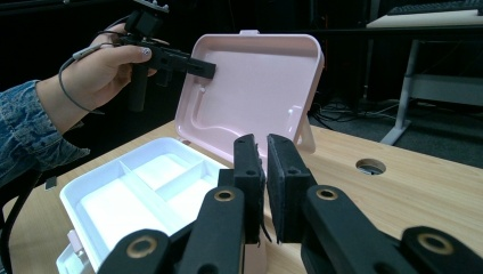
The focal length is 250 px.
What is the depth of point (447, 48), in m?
1.56
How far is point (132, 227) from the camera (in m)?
0.27
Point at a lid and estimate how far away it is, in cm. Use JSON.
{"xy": [254, 101], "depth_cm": 32.7}
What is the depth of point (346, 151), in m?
0.50
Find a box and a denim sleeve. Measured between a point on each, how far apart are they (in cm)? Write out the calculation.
Box: at (141, 192), depth ≈ 30.9 cm
Denim sleeve: at (35, 148), depth ≈ 31.2 cm
Difference in the image plane ≈ 14.7 cm
Depth difference = 31.2 − 30.9 = 0.3 cm
Total distance = √(difference in the image plane² + depth difference²) = √(14.7² + 0.3²) = 14.7 cm
